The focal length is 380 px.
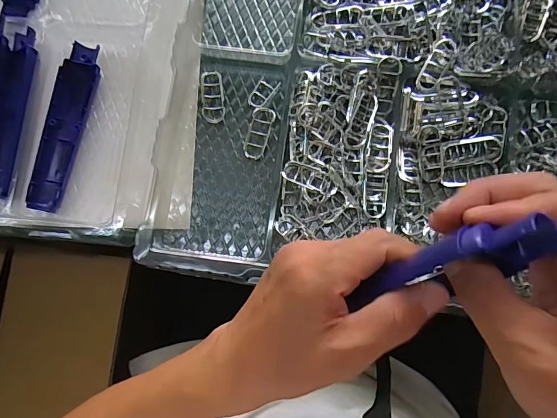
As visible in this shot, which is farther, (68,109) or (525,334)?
(68,109)

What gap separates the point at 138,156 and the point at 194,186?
0.204 ft

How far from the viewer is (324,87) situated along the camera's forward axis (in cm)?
37.1

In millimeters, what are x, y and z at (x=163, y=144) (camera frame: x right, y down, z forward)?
(-110, -62, 366)

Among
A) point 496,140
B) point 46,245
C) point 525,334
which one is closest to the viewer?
point 525,334

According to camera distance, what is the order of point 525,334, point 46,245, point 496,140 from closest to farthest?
point 525,334, point 496,140, point 46,245

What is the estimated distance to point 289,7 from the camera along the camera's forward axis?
0.401 m

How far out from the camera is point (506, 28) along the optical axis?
1.236 feet

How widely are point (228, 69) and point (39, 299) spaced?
40.8 centimetres

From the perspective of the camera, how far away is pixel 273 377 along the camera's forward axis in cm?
21.8

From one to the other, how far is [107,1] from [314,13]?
0.710ft

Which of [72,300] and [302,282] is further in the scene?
[72,300]

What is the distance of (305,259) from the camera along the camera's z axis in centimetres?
20.9

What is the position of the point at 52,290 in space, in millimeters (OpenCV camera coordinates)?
(-319, 115, 540)

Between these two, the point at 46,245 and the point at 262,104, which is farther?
the point at 46,245

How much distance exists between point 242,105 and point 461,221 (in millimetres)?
258

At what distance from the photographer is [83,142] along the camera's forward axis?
381mm

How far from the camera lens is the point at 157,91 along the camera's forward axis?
1.281 feet

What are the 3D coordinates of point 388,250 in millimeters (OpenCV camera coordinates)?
(60, 23, 210)

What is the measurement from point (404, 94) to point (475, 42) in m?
0.087

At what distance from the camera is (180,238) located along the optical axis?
0.360 meters

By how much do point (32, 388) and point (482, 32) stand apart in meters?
0.689

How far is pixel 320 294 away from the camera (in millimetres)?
200
